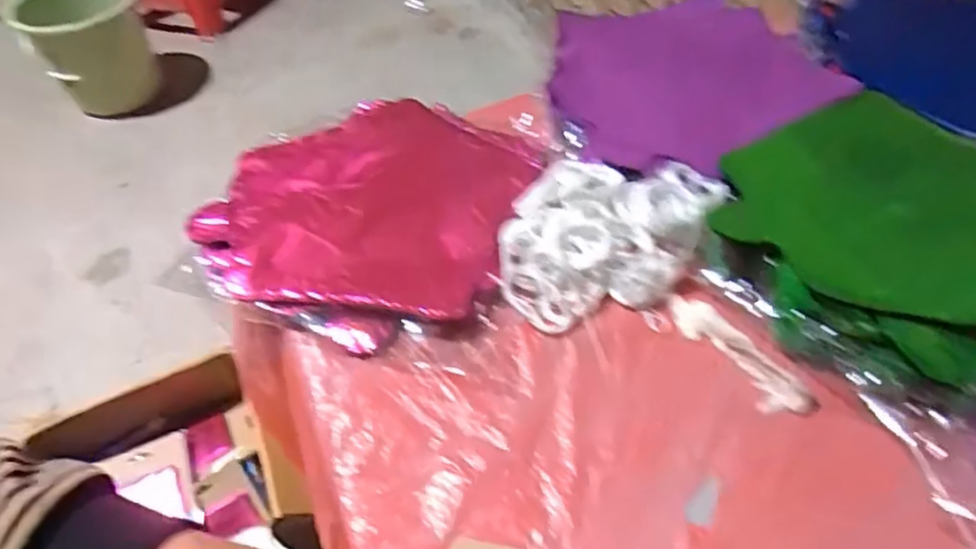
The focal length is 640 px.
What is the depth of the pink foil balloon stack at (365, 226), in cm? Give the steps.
Endpoints: (234, 170), (496, 276)
Physical size ~ 22.0 cm
Size in pixels = sqrt((496 - 234)**2 + (276 - 170)**2) = 283 px
Depth = focal length * physical size / size in pixels = 640 * 22.0 / 283 = 49.8 cm
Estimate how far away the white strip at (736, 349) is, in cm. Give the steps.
Endpoints: (667, 300), (803, 413)
Physical size ~ 11.3 cm
Size in pixels = sqrt((803 - 667)**2 + (413 - 300)**2) = 177 px
Depth = focal length * physical size / size in pixels = 640 * 11.3 / 177 = 40.9 cm
